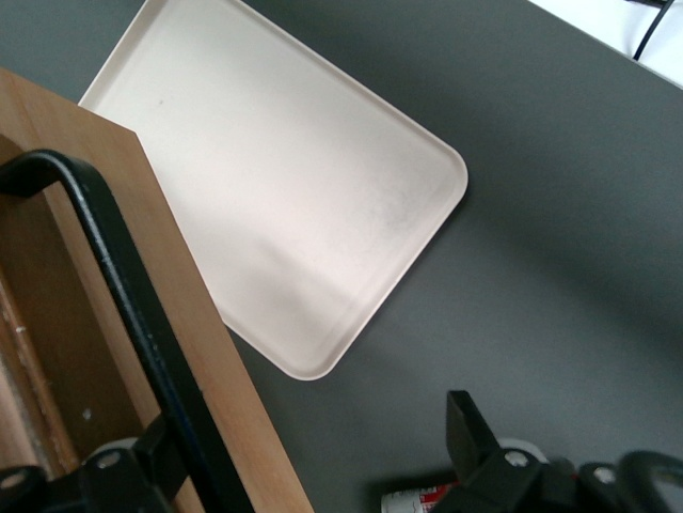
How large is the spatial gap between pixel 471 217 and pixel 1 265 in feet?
1.16

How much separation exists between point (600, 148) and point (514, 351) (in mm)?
206

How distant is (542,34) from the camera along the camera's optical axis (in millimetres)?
384

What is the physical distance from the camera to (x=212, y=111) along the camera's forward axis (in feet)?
1.40

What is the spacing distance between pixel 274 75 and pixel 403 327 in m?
0.28

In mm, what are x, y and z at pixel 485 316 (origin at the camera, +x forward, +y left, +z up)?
(395, -133, -58)

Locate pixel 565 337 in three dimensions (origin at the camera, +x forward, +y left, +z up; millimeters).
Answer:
(385, -206, -76)

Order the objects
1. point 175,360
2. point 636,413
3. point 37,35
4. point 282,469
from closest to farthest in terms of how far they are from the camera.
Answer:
point 175,360 < point 282,469 < point 636,413 < point 37,35

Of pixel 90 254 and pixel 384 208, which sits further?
pixel 384 208

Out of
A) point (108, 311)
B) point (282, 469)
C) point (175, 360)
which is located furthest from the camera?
point (282, 469)

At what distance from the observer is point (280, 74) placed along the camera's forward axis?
41.6cm

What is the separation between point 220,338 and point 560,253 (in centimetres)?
32.5

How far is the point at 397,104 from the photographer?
15.86 inches

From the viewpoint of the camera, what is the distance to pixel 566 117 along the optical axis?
1.255 feet

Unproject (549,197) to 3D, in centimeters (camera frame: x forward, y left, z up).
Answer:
(38.6, -19.1, 5.6)

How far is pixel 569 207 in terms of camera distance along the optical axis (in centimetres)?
38.4

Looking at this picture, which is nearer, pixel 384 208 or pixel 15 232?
pixel 15 232

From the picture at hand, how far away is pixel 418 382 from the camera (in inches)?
15.90

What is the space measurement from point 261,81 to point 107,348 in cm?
34.4

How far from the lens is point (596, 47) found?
0.38 metres

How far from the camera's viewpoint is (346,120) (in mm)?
409

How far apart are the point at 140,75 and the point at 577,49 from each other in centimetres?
44.0

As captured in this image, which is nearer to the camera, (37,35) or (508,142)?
(508,142)
